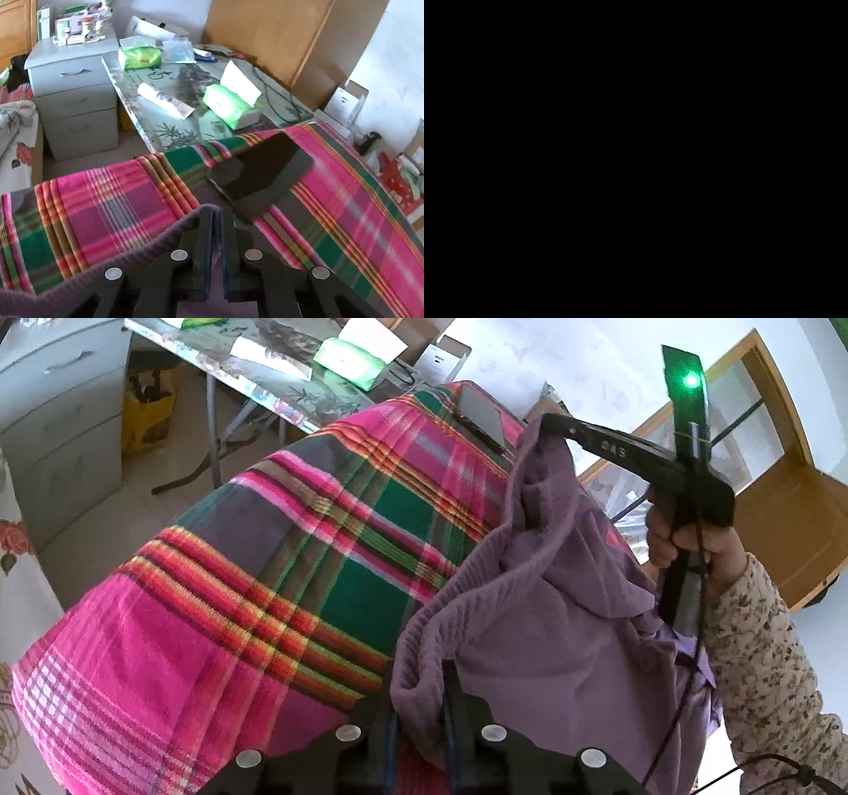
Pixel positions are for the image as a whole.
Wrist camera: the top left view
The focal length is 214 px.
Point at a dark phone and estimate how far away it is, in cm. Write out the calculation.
Pixel: (261, 175)
Edges: (244, 150), (283, 198)
Apparent size = sqrt((283 - 244)**2 + (198 - 150)**2) = 62 px
Real size ~ 8.0 cm
Depth = focal length * real size / apparent size = 214 * 8.0 / 62 = 27.6 cm
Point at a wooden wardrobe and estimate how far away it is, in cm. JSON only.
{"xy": [289, 6], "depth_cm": 73.6}
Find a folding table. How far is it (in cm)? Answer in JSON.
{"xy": [165, 130], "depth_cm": 47.0}
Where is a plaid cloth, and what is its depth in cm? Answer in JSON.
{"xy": [99, 196], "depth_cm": 19.4}
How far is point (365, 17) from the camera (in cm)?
72.0
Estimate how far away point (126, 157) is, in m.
1.104
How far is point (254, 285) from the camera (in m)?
0.063
